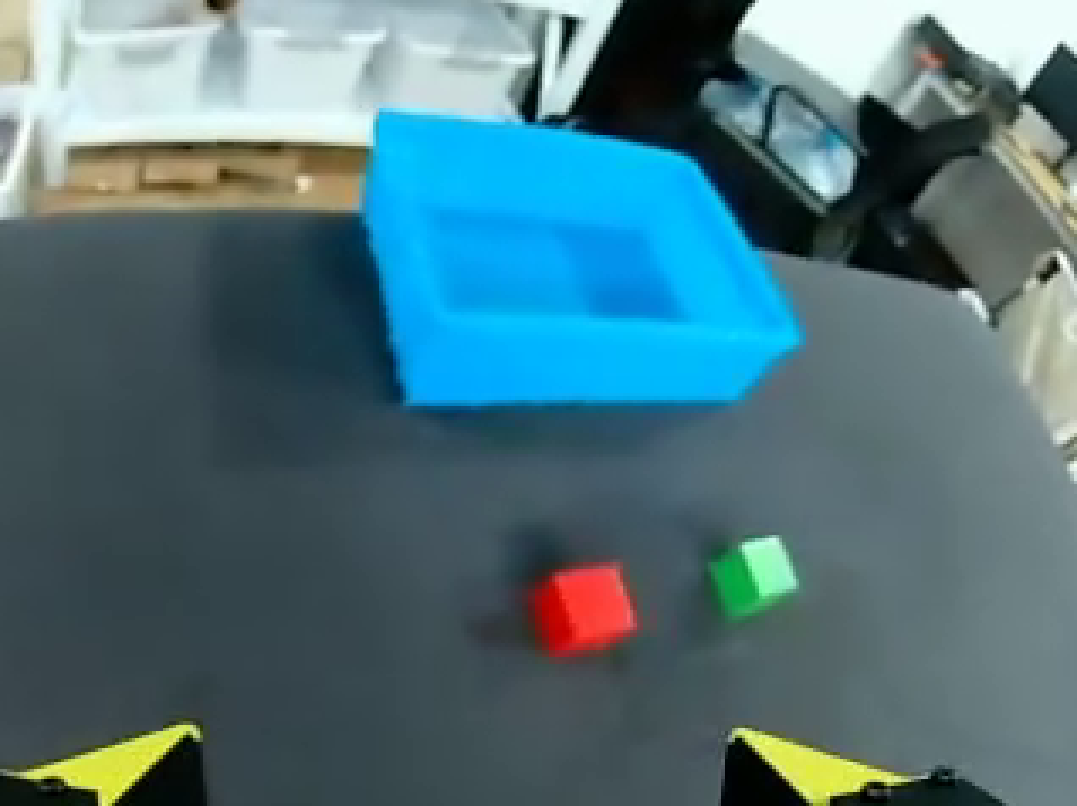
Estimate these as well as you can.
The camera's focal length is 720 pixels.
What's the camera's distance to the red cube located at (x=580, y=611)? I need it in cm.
about 29.3 centimeters
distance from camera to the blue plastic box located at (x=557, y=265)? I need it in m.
about 0.443 meters
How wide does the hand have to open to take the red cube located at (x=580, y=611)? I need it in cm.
about 4.1 centimeters
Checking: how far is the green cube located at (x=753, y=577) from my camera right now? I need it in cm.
about 33.2 centimeters
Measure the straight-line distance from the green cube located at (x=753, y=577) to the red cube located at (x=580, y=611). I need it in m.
about 0.103 meters
